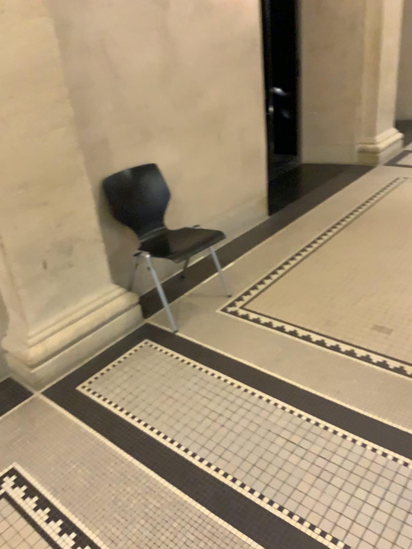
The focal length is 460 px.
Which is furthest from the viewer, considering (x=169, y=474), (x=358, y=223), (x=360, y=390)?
(x=358, y=223)

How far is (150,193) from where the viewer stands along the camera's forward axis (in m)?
2.80

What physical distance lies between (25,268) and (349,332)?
166cm

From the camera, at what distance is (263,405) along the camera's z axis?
2031mm

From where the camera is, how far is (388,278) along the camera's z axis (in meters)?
2.87

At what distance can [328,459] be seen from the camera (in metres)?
1.74

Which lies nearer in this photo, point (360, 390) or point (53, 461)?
point (53, 461)

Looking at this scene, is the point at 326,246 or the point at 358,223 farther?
the point at 358,223

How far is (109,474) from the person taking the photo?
1.79m

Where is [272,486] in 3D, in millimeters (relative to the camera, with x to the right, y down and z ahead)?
(238, 775, 1663)

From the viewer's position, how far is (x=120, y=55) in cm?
250

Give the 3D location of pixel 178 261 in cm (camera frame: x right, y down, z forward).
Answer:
(-16, -6, 249)

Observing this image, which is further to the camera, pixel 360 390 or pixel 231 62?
pixel 231 62

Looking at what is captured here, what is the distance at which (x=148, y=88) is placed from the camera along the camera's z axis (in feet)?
8.86

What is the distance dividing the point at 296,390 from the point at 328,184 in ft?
9.99

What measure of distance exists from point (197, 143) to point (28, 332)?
169cm

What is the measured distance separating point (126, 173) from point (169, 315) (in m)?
0.87

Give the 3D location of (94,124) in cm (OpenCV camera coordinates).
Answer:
(-61, -80, 248)

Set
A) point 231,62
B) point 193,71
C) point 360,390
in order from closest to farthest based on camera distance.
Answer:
1. point 360,390
2. point 193,71
3. point 231,62

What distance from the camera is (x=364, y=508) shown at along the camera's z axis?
1553 mm

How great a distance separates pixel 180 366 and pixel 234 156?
5.93 ft

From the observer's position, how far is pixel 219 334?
2.54m

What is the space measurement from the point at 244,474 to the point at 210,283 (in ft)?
4.94
